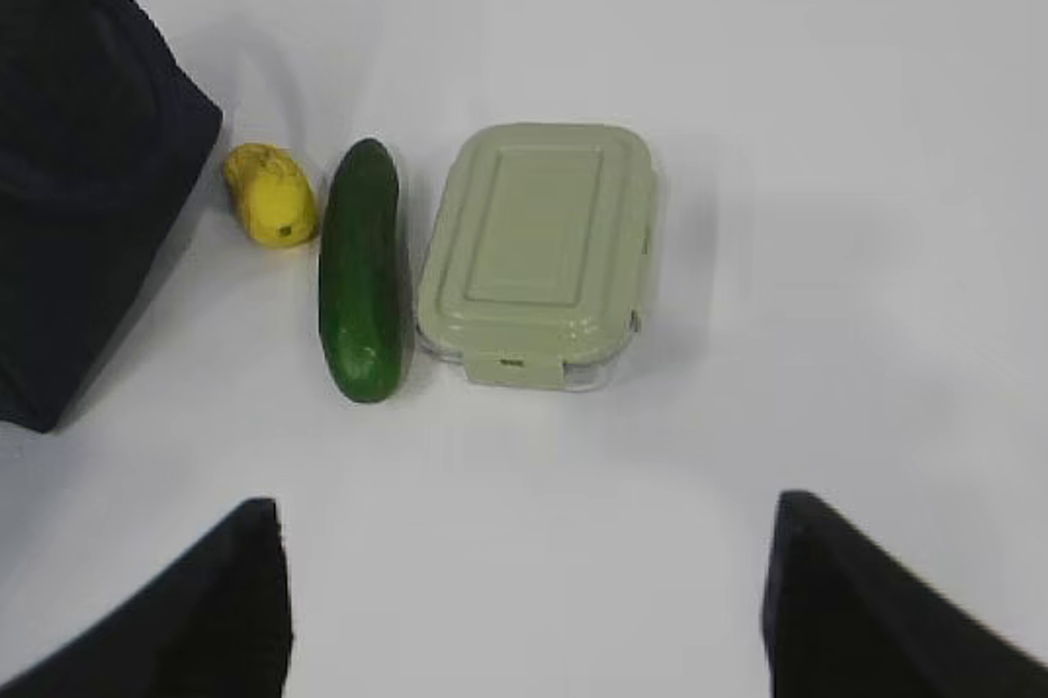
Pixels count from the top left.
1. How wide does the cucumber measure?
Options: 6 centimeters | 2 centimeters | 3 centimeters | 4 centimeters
4 centimeters
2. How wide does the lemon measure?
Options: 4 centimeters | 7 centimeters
4 centimeters
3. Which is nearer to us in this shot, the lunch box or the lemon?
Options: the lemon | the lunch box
the lunch box
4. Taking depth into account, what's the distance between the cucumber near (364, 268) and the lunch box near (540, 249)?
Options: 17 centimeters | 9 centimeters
9 centimeters
